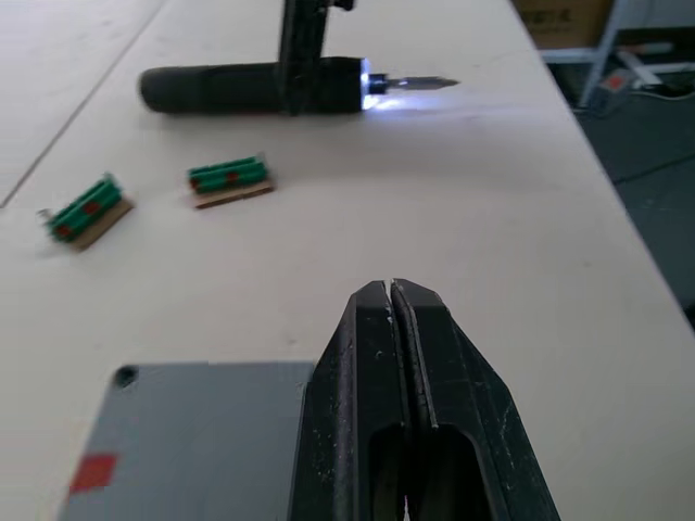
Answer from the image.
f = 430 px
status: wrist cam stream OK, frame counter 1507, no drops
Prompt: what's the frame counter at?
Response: Frame 1507

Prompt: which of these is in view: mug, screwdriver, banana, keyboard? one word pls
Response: Screwdriver

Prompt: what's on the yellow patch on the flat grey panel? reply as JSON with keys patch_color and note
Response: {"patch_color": "red", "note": "the patch on the grey panel is red, not yellow, and nothing is visible on it"}

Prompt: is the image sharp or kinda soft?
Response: It's a bit soft and grainy overall, with the objects on the table slightly blurred.

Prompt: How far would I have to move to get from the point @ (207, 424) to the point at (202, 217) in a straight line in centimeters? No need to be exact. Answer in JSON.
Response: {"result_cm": 16}

